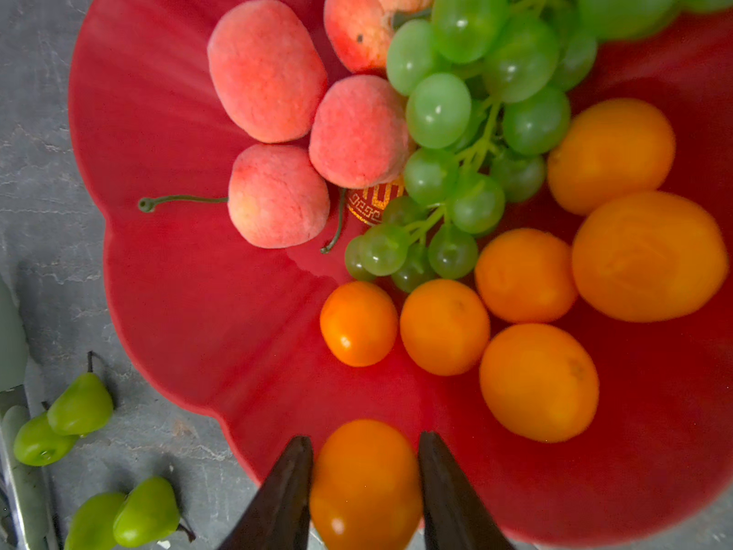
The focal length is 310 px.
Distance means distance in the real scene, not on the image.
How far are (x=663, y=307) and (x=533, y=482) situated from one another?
0.058 metres

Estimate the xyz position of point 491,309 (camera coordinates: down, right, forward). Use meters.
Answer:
(0.011, 0.044, 0.108)

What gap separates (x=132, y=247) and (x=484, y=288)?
143 mm

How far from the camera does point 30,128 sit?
210mm

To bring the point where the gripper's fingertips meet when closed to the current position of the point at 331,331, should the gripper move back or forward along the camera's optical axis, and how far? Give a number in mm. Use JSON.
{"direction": "forward", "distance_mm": 30}

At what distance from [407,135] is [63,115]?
23.8 cm

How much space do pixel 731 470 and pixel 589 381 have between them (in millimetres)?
32

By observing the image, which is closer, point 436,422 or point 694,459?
point 694,459

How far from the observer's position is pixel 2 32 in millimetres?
209

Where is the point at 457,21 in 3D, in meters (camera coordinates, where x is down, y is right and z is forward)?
(-0.060, 0.023, 0.078)

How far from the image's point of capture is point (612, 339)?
9.7cm

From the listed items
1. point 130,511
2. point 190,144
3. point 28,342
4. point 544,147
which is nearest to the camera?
point 544,147

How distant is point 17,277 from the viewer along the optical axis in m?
0.227

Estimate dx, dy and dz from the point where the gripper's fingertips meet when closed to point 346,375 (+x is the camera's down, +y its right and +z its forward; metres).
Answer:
(-0.010, -0.009, 0.038)

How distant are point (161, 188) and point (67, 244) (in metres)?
0.135

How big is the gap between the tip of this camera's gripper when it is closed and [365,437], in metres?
0.013

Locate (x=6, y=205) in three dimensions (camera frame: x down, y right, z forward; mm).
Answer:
(-48, -264, 224)

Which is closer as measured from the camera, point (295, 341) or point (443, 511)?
point (443, 511)

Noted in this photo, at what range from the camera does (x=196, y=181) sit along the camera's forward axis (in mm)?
144

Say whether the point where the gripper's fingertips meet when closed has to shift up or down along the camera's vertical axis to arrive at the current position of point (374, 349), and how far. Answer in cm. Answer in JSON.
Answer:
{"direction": "up", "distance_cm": 2.3}

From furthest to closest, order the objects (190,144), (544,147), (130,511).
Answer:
(130,511) > (190,144) > (544,147)

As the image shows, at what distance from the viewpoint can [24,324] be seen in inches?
9.06

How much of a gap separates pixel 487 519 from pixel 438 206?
0.294 feet

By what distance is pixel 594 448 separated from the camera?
9.1 cm

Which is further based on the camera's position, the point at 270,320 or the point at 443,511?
the point at 270,320

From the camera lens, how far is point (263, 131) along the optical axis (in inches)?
4.54

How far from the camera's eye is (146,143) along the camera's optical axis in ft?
0.446
